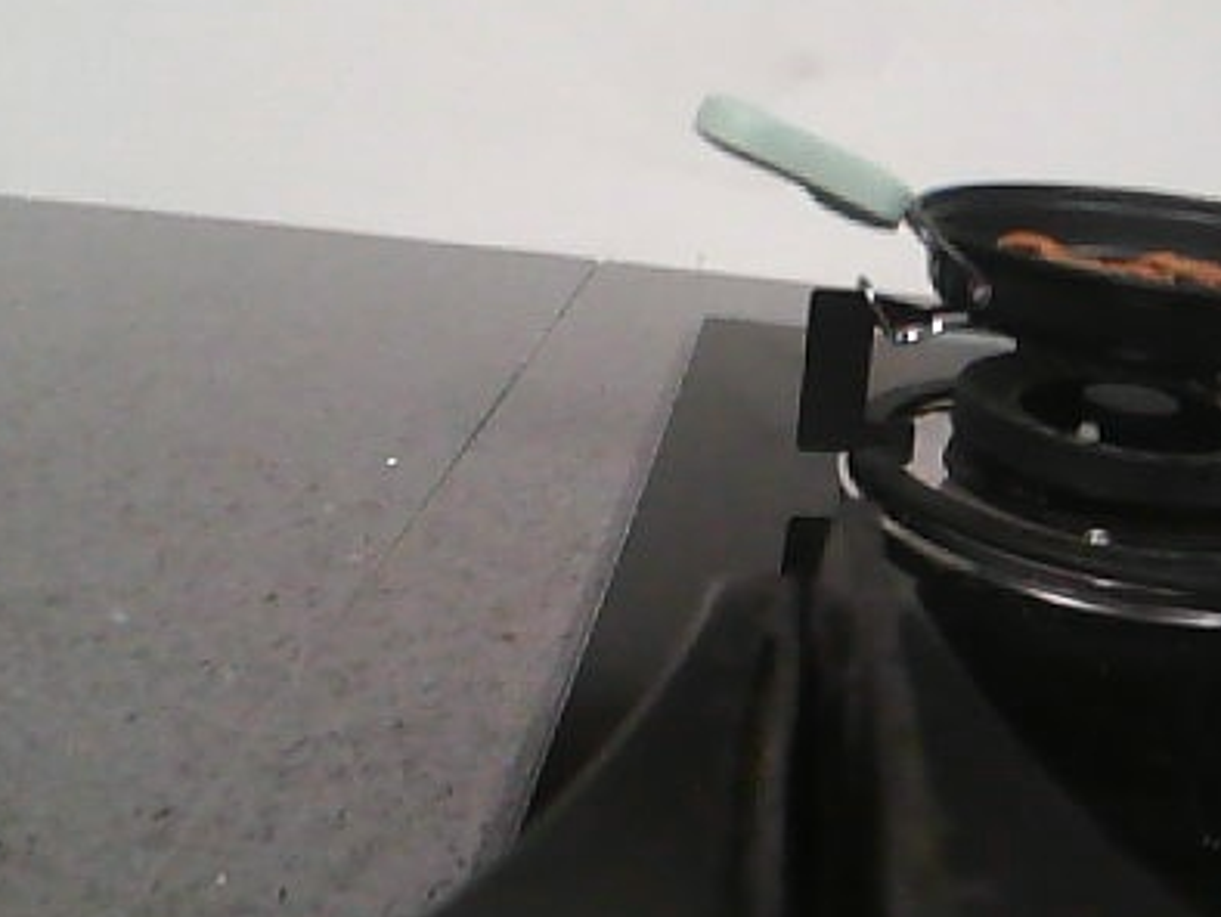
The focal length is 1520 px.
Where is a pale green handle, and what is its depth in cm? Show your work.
Position in the image: (797, 162)
Edges: (698, 110), (903, 213)
Apparent size = √((903 - 698)² + (213 - 110)²) = 229 px
Actual size ≈ 6.1 cm
Distance = focal length × actual size / apparent size = 1520 × 6.1 / 229 = 40.5 cm
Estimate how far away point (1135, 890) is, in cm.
7.5
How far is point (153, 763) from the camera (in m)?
0.302
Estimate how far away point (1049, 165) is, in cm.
72.9
